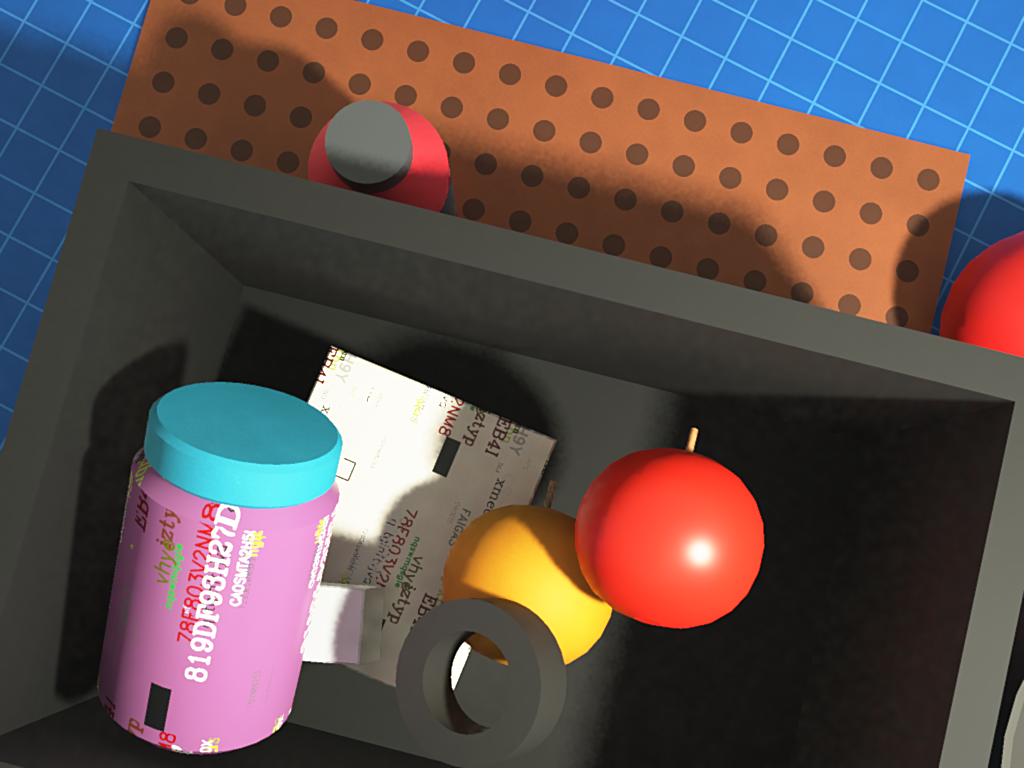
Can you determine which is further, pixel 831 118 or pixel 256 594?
pixel 831 118

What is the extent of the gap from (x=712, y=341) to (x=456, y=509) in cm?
12.9

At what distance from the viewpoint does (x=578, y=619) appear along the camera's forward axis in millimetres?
426

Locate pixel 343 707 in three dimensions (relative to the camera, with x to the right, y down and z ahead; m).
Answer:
(-0.070, 0.135, 0.530)

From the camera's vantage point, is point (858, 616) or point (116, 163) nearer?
point (116, 163)

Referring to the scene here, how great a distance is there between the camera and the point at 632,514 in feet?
1.278

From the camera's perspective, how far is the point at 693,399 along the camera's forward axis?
1.786ft

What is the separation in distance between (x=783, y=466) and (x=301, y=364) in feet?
0.690

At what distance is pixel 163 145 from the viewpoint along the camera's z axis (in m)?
0.385

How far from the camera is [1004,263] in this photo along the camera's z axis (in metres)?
0.493

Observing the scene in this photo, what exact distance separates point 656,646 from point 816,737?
2.91 inches

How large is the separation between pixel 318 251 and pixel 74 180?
19.4cm

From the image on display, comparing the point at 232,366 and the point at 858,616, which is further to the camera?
the point at 232,366

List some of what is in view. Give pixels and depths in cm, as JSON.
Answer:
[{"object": "jar", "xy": [218, 566], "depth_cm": 37.6}]

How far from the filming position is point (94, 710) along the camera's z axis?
1.508 ft

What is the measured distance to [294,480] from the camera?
37.6 centimetres

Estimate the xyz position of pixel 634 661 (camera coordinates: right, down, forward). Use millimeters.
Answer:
(51, 116, 532)

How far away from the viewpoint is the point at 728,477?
0.401 m
